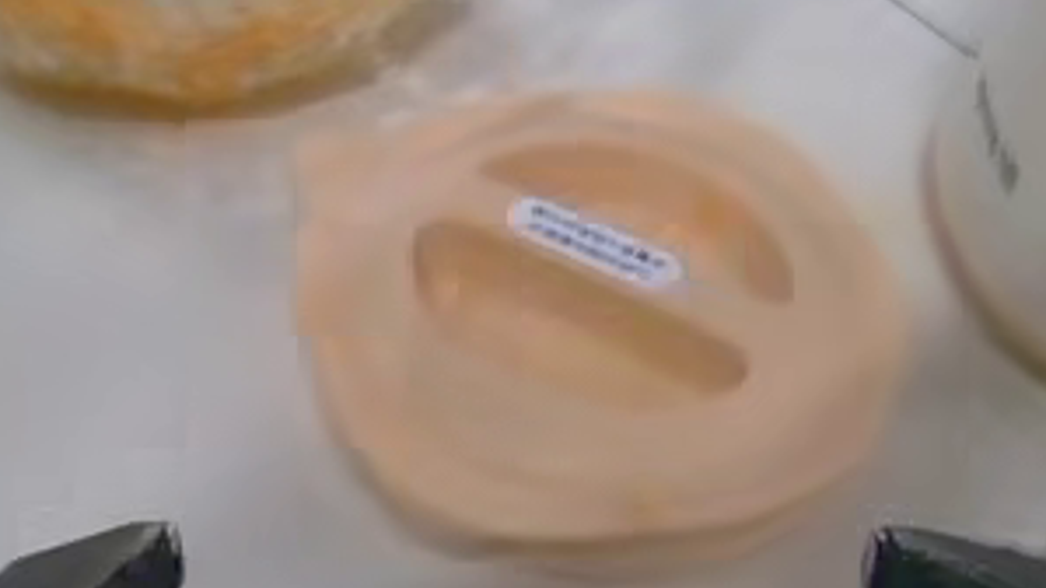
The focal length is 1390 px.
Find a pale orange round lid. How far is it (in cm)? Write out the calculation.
Pixel: (606, 330)
Edges: (302, 330), (907, 330)
Apparent size = 907 - 302 = 605 px
Physical size ≈ 12.3 cm
Depth = focal length × physical size / apparent size = 1390 × 12.3 / 605 = 28.3 cm
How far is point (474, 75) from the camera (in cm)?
35.6
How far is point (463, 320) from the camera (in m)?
0.280
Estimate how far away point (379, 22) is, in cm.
33.7
